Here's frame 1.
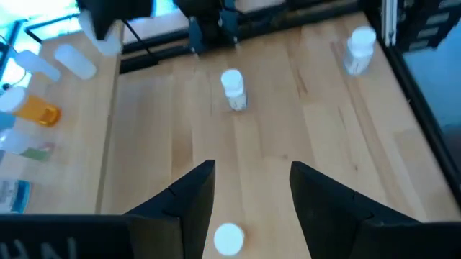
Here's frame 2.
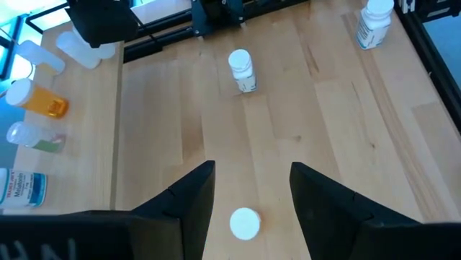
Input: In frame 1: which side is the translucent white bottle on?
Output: Left
